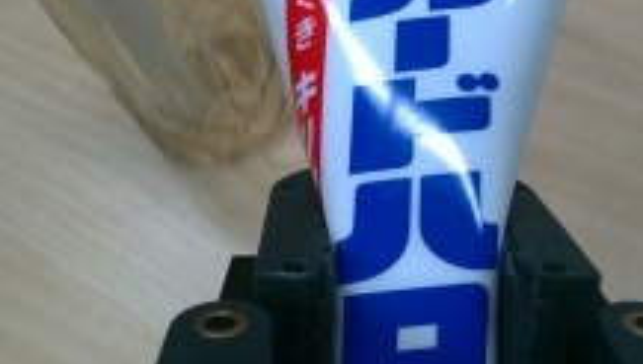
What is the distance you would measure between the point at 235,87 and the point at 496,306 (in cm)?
16.1

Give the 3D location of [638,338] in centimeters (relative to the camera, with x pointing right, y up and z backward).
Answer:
(3.4, -1.7, -6.7)

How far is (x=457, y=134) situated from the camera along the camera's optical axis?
0.273ft

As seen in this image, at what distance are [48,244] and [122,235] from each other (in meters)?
0.03

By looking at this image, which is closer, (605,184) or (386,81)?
(386,81)

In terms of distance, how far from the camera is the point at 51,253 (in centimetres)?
25.0

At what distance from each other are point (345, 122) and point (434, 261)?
2.1 centimetres

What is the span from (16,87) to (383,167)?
0.868 ft

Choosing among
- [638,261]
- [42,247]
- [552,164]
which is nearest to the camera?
[638,261]

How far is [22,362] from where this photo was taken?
0.23m

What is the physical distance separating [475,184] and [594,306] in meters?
0.02

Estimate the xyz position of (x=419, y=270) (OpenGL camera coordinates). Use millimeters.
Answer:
(12, -11, -81)

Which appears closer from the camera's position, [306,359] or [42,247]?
[306,359]

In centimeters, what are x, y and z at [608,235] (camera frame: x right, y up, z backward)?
(9.6, -1.8, -21.2)

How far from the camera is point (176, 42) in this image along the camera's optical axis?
7.91 inches

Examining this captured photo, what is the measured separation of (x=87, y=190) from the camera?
0.26m

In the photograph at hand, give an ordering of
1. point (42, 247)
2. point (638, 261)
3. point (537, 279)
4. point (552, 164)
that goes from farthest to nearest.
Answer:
point (42, 247)
point (552, 164)
point (638, 261)
point (537, 279)

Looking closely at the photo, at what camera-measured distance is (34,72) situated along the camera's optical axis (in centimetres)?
30.1

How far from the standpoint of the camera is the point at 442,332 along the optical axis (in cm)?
8.1

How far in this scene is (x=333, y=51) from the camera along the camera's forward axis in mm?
85

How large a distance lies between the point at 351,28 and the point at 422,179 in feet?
0.07

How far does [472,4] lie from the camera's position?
0.08 m

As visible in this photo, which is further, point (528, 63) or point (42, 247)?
point (42, 247)
